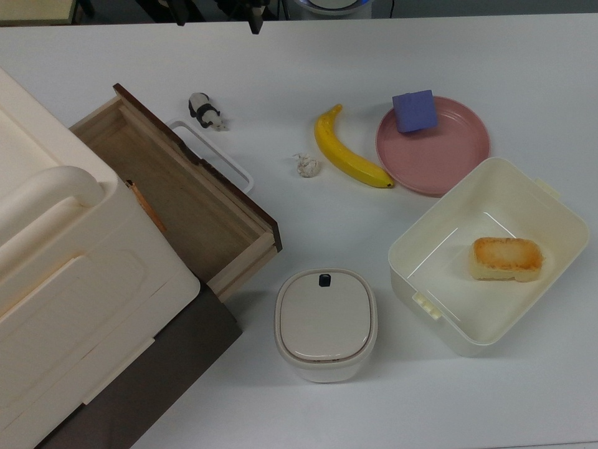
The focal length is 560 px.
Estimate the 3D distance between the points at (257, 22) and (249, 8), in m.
0.024
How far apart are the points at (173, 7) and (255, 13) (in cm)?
9.8
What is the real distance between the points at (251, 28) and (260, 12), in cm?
2.0
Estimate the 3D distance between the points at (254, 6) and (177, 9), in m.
0.100
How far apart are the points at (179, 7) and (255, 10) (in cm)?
10.1
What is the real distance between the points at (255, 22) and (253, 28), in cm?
0.7
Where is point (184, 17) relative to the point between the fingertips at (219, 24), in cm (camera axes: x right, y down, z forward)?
-4.1, -1.0, 0.2
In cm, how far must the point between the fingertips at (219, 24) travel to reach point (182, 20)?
4.3
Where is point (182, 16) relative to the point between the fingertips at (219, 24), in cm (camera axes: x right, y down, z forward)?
-4.2, -0.9, -0.2
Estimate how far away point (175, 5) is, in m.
0.626
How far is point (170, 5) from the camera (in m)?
0.619
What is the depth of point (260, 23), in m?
0.622
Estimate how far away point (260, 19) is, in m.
0.620
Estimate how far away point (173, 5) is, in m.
0.623
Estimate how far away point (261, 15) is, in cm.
62.1
